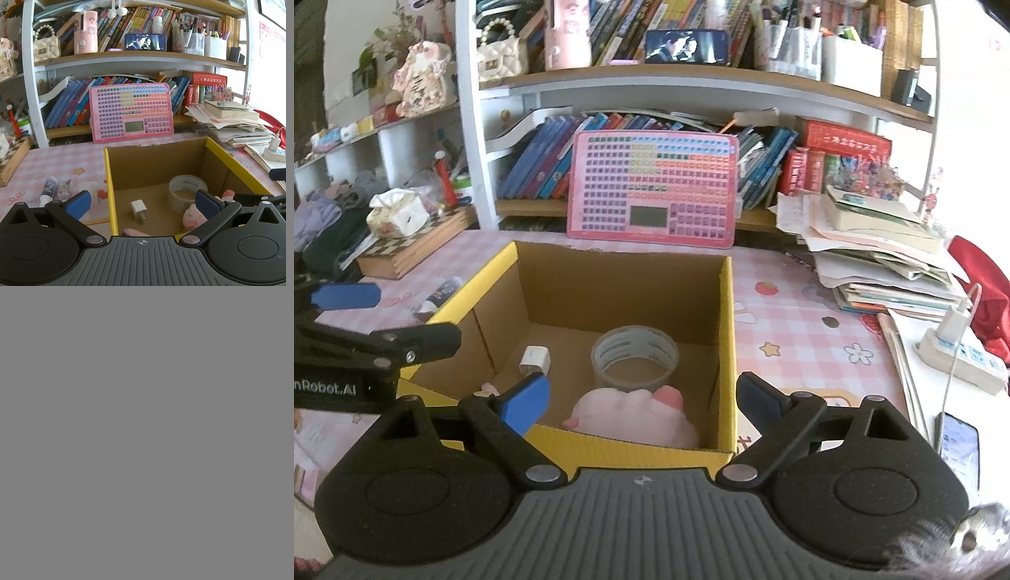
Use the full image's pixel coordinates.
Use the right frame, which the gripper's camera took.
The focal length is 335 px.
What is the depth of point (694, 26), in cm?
45.9
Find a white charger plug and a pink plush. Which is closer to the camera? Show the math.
White charger plug: at (536, 359), depth ≈ 32.3 cm
Pink plush: at (635, 415), depth ≈ 21.3 cm
Depths: 21.3 < 32.3
Closer to the camera: pink plush
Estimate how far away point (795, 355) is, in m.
0.362
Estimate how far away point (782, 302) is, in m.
0.454
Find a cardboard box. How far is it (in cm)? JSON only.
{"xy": [731, 335], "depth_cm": 21.7}
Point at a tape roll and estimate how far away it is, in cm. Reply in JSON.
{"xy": [635, 346], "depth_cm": 34.6}
